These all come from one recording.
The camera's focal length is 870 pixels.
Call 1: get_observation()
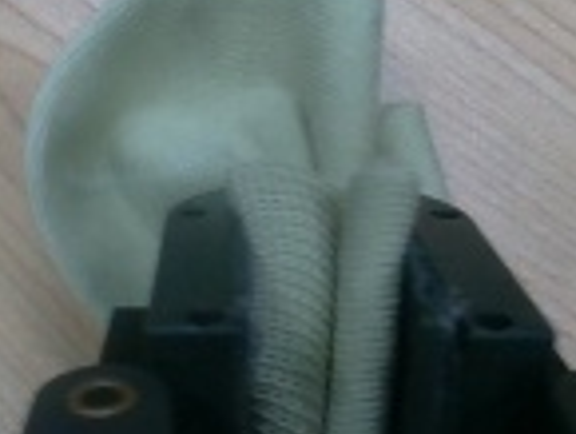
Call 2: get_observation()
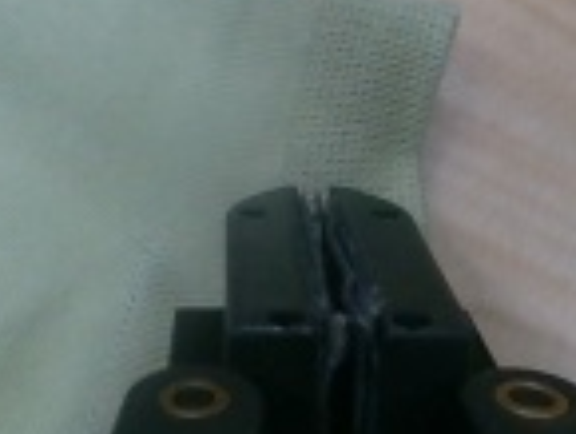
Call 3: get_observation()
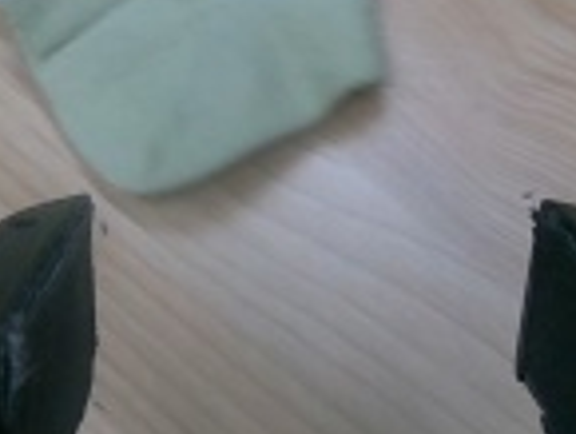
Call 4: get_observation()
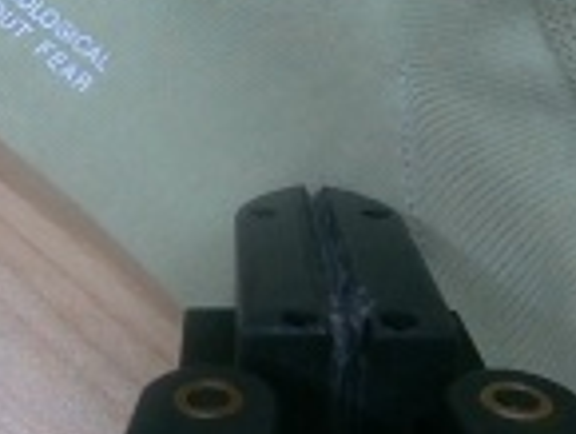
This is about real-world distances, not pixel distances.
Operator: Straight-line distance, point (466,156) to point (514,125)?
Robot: 0.8 centimeters
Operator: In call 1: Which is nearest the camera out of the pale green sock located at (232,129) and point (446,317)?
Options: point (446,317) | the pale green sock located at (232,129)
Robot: point (446,317)
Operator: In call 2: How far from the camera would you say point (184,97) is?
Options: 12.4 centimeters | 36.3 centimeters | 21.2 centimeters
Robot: 12.4 centimeters
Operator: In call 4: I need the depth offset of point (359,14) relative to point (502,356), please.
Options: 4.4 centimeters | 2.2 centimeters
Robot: 2.2 centimeters
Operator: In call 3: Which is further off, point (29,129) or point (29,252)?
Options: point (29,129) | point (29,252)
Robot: point (29,129)
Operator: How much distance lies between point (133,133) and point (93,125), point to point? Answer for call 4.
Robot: 0.6 centimeters
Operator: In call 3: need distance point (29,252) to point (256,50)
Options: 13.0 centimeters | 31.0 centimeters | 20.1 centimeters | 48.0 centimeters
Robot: 13.0 centimeters
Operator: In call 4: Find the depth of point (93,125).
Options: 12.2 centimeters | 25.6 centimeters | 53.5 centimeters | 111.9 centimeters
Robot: 12.2 centimeters
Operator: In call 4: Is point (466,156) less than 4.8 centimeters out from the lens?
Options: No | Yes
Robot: No
